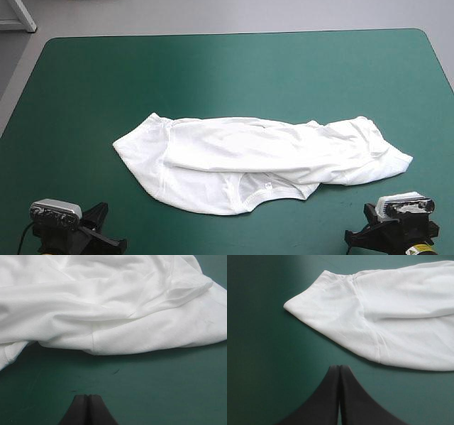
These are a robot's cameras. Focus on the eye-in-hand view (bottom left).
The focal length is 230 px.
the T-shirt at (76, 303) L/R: left
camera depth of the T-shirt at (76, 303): 224mm
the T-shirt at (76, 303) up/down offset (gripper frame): 39mm up
